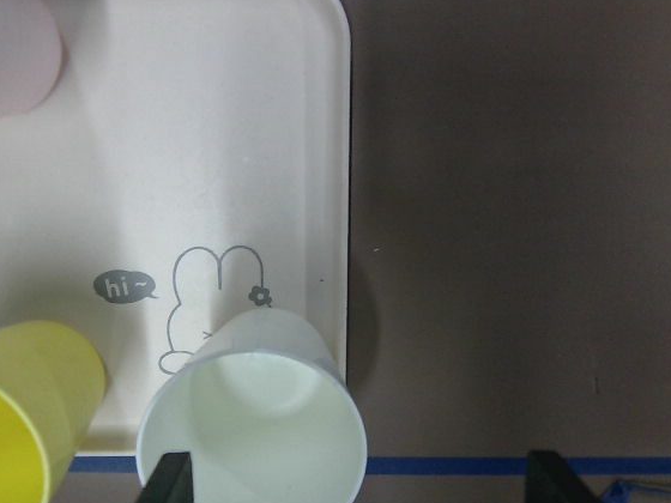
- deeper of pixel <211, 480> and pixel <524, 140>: Pixel <524, 140>.
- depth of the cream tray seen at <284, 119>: 0.248 m.
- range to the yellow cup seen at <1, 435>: 0.232 m.
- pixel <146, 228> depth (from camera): 0.253 m.
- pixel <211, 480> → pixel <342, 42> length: 0.186 m.
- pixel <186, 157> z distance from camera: 0.249 m.
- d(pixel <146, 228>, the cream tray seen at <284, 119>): 0.080 m.
